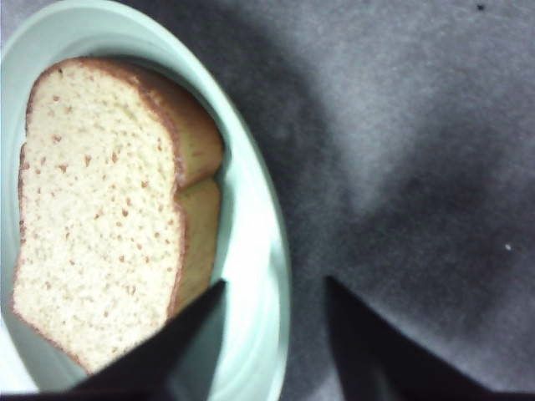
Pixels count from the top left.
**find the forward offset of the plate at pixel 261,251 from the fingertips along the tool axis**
1.4cm

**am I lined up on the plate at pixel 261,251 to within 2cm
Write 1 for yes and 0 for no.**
1

